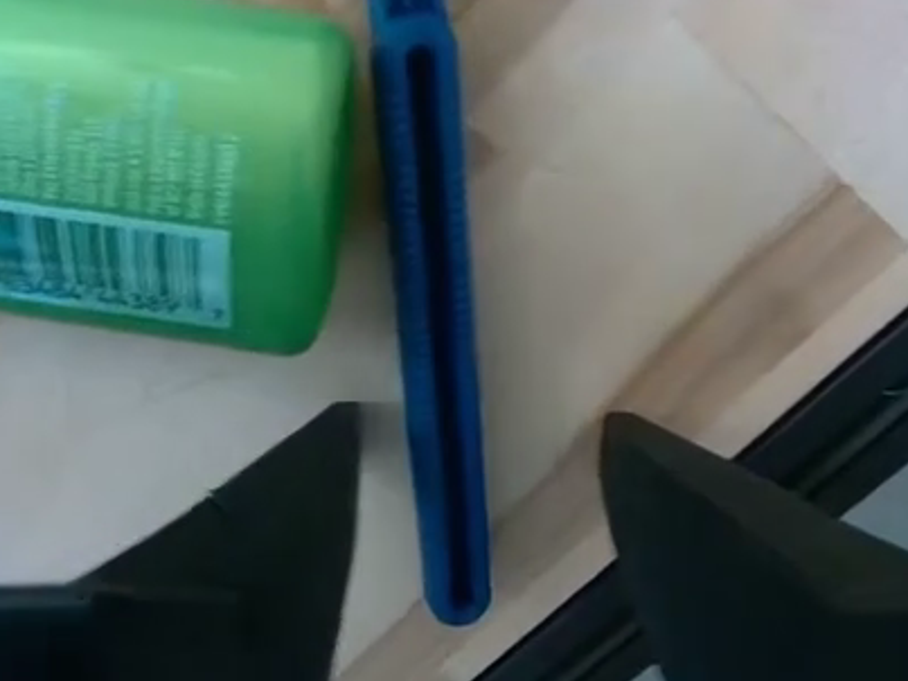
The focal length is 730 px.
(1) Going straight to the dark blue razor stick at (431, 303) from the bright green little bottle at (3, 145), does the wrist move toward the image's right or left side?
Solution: right
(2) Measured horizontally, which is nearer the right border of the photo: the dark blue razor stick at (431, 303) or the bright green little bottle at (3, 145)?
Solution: the dark blue razor stick
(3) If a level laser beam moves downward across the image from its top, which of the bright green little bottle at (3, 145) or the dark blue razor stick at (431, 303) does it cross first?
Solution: the bright green little bottle
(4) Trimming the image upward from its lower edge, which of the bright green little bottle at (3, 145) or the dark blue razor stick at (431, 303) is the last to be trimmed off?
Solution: the bright green little bottle
